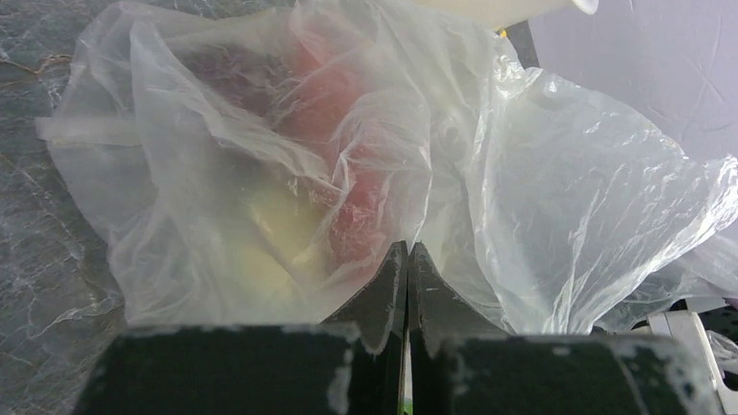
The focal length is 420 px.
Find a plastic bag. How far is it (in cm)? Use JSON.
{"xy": [264, 137], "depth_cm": 19.5}
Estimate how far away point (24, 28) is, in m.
0.152
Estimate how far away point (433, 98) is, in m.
0.191
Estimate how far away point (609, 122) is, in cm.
19.3
